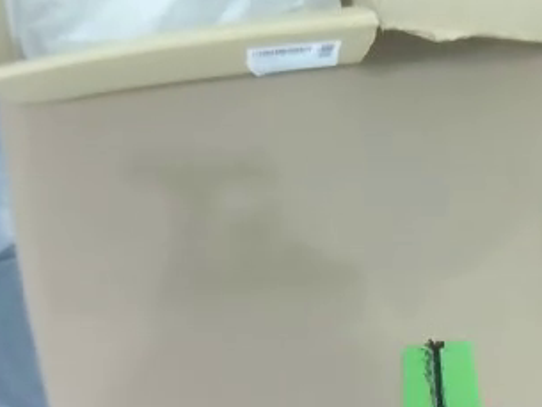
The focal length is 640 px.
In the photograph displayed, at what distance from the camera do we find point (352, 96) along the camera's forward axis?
0.421m

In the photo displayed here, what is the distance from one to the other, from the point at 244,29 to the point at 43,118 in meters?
0.192

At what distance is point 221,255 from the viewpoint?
1.397 feet

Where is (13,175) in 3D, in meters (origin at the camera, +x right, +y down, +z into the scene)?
(-0.179, -0.020, 0.424)

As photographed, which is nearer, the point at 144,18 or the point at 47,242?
the point at 144,18

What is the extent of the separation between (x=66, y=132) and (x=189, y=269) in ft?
0.409

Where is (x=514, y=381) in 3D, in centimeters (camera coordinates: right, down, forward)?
(17.3, 12.8, 42.8)

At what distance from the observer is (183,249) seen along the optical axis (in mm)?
426

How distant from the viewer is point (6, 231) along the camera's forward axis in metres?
1.342

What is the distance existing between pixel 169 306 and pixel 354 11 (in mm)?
232

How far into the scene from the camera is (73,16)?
340 millimetres

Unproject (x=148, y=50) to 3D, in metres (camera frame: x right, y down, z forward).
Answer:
(-0.059, -0.073, 0.299)

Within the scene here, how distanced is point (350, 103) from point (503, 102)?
107mm

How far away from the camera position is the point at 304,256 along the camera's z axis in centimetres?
42.5

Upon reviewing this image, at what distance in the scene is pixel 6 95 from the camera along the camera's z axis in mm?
341

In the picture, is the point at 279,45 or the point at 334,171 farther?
the point at 334,171

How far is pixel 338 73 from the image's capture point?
0.420 meters

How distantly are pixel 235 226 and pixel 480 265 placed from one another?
169 mm

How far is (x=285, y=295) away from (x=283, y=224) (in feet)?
0.156

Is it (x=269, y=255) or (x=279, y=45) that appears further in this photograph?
(x=269, y=255)

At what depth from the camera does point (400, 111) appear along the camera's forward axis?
0.421 metres
